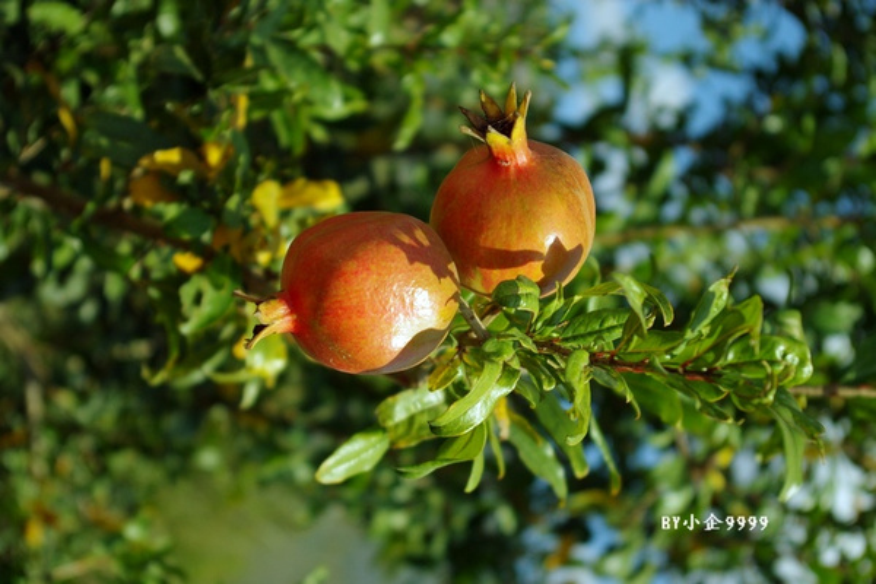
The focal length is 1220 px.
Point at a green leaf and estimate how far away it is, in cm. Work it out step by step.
Position in the image: (790, 448)
Edge pixels: (786, 403), (790, 495)
Size in pixels = sqrt((790 - 786)^2 + (495 - 403)^2) = 92 px
Real size: about 4.3 cm
Depth = focal length * real size / size in pixels = 1220 * 4.3 / 92 = 57.0 cm
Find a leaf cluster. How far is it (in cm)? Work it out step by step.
Position in the image: (575, 365)
Edge pixels: (321, 466), (808, 348)
Size in pixels = sqrt((808 - 321)^2 + (466 - 348)^2) = 501 px
Real size: about 22.3 cm
Depth = focal length * real size / size in pixels = 1220 * 22.3 / 501 = 54.3 cm
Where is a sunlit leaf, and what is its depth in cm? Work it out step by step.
Position in the image: (538, 456)
Edge pixels: (511, 418), (565, 497)
Size in pixels = sqrt((565 - 511)^2 + (497 - 418)^2) = 96 px
Real size: about 4.9 cm
Depth = focal length * real size / size in pixels = 1220 * 4.9 / 96 = 62.3 cm
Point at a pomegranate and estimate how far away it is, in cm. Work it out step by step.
Position in the image: (364, 292)
Edge pixels: (256, 311), (457, 278)
Size in pixels = sqrt((457 - 256)^2 + (311 - 278)^2) = 204 px
Real size: about 8.3 cm
Depth = focal length * real size / size in pixels = 1220 * 8.3 / 204 = 49.6 cm
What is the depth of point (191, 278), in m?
0.650
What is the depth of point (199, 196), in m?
0.672
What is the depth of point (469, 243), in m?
0.511
